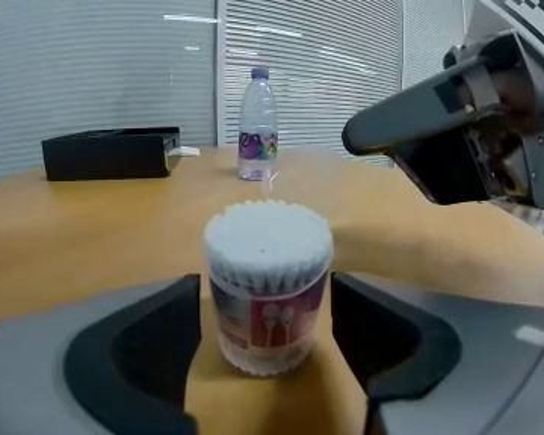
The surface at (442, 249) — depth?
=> About 20.5 centimeters.
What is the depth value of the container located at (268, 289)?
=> About 8.1 centimeters.
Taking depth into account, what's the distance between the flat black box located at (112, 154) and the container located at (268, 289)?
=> About 41.7 centimeters.
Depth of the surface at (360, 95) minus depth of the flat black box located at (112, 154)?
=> About 66.5 centimeters.
